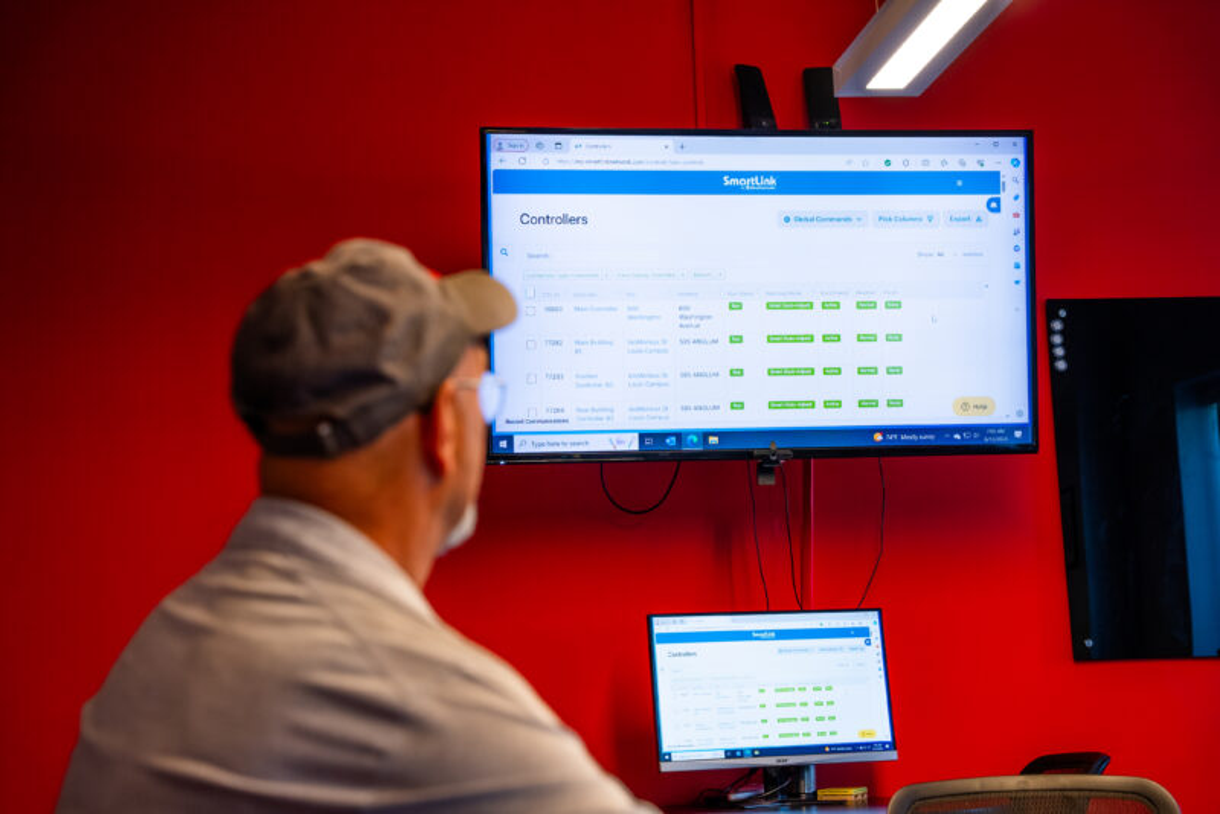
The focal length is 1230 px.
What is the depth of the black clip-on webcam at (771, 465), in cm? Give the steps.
Edges: (772, 441), (772, 485)
True size ≈ 9.9 cm
Size in pixels = 485 − 441 = 44 px
Depth = focal length × true size ÷ size in pixels = 1230 × 9.9 ÷ 44 = 276.8 cm
